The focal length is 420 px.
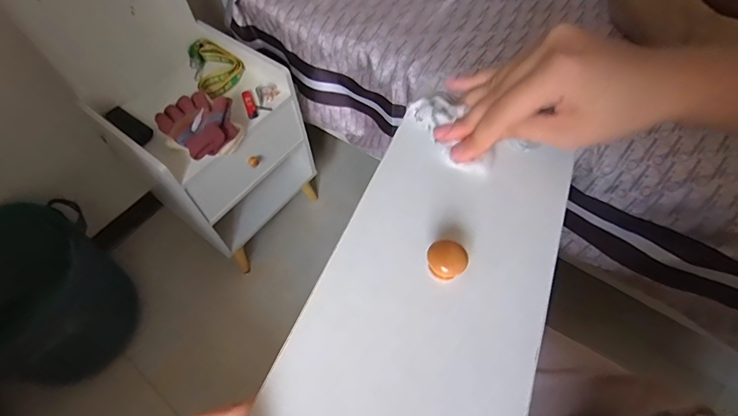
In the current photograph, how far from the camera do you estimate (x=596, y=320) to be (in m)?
0.98

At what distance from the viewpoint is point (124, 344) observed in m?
0.98

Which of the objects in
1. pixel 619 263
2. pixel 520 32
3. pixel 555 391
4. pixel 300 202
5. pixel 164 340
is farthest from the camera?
pixel 300 202

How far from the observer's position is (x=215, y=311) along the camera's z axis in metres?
1.08

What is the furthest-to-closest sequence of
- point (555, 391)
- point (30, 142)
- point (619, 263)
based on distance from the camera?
point (30, 142)
point (619, 263)
point (555, 391)

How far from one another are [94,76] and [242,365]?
73.6 cm

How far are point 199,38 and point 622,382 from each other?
3.282ft

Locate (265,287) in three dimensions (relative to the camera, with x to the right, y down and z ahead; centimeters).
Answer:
(-28.1, 21.4, 113.4)

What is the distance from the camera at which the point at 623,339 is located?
0.97 metres

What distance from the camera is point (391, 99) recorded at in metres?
0.84

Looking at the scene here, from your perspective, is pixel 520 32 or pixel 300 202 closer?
pixel 520 32

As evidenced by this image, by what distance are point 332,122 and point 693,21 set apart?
27.95 inches

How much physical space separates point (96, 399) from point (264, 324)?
0.39 m

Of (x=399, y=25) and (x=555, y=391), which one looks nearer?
(x=555, y=391)

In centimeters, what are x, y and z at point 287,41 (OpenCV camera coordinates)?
(-17.8, -36.3, 91.2)

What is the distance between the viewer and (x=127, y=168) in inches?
39.33

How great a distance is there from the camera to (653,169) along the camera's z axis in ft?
2.01

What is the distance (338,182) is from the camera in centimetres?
120.5

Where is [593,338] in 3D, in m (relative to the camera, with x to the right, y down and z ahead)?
(0.537, 0.312, 1.001)

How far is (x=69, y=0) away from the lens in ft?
2.40

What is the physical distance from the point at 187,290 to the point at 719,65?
1.10m

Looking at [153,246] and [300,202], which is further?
[300,202]

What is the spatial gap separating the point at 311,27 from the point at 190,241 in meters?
0.62
